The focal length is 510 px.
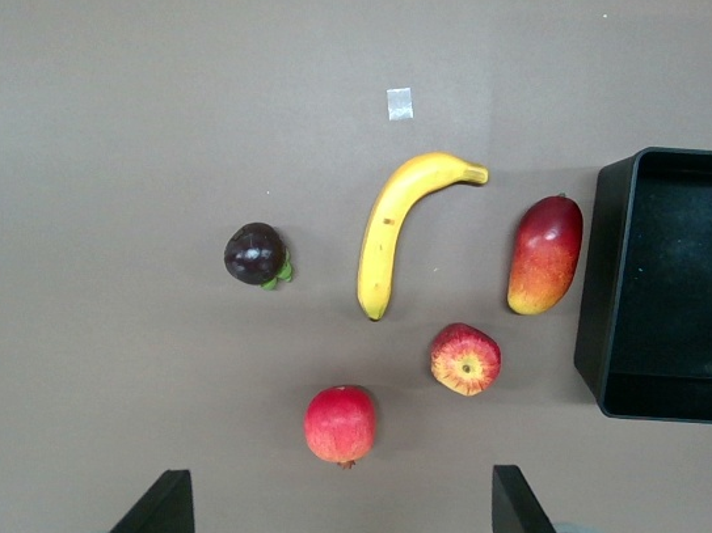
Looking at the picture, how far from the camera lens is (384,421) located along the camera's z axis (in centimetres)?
56.9

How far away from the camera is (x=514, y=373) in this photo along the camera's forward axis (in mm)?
549

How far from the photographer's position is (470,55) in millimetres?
506

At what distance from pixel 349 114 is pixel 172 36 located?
0.194m

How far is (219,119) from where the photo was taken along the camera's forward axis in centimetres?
53.4

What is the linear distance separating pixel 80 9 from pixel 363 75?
0.957 ft

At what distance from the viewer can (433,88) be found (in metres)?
0.513

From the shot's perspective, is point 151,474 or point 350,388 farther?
point 151,474

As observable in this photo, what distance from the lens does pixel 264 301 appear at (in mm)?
560

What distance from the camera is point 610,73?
0.498 meters

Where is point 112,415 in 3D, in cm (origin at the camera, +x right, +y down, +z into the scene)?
(-28.4, 17.5, 59.4)

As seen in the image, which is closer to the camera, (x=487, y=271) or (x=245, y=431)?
(x=487, y=271)

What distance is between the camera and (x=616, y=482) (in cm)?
55.8

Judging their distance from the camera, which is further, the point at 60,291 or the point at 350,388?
the point at 60,291

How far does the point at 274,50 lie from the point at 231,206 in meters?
0.163

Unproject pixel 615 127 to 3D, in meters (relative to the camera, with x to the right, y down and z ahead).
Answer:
(0.262, -0.140, 0.505)

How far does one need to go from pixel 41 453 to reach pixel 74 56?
45.2cm

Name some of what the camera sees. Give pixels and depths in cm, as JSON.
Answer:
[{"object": "banana", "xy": [387, 229], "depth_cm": 50.0}]
